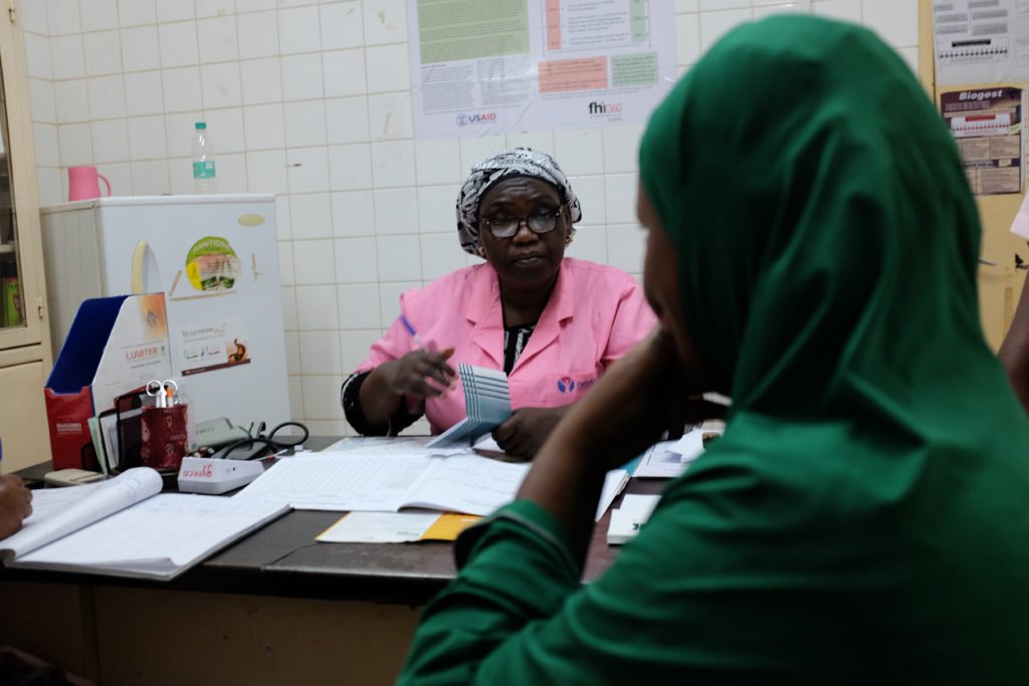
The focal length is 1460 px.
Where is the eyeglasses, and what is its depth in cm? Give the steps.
Location: (515, 222)
Edges: (485, 226), (557, 219)
Size in pixels = sqrt((557 - 485)**2 + (226 - 219)**2) = 72 px
Real size ~ 12.4 cm
Depth = focal length * real size / size in pixels = 1460 * 12.4 / 72 = 251.4 cm
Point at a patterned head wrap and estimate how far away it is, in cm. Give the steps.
Location: (505, 172)
Edges: (457, 208), (560, 167)
Size in pixels = sqrt((560 - 457)**2 + (208 - 167)**2) = 111 px
Real size ~ 19.5 cm
Depth = focal length * real size / size in pixels = 1460 * 19.5 / 111 = 256.5 cm
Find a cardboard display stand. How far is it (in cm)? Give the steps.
Location: (103, 368)
Edges: (53, 466), (153, 293)
Size in pixels = sqrt((153 - 53)**2 + (466 - 293)**2) = 200 px
Real size ~ 31.2 cm
Depth = focal length * real size / size in pixels = 1460 * 31.2 / 200 = 227.8 cm
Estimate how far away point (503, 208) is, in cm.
253.0
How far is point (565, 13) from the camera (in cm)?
313.5
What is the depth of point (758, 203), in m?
1.263
